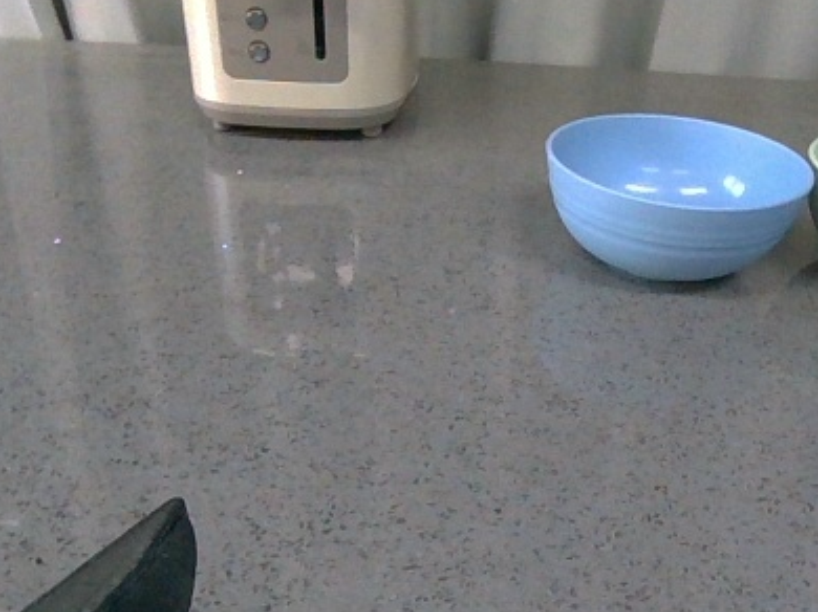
<question>After a 28 centimeters push forward along its pointing axis, is the end effector still shy of the blue bowl at column 655, row 175?</question>
<answer>yes</answer>
<question>Which side of the fingers is the blue bowl at column 655, row 175 on, and how far over?</question>
<answer>right: 10.5 centimeters</answer>
